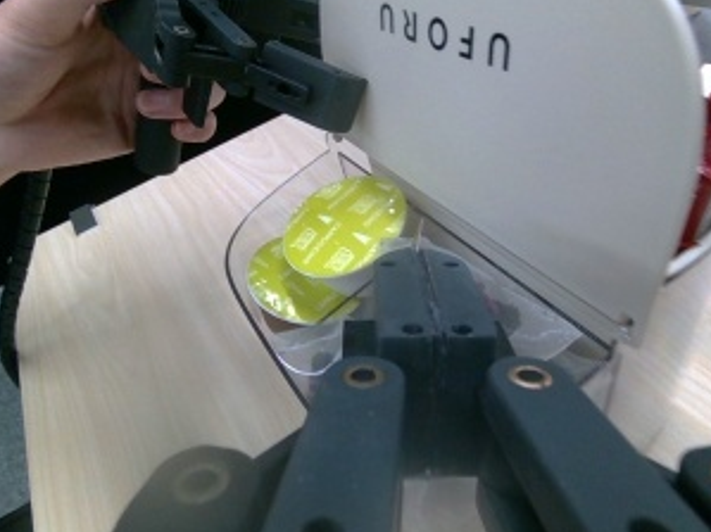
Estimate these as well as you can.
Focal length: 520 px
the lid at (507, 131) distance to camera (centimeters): 13.9
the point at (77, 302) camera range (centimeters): 40.4
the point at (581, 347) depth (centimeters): 13.5
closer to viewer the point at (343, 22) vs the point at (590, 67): point at (590, 67)
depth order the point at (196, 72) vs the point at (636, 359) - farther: point at (196, 72)
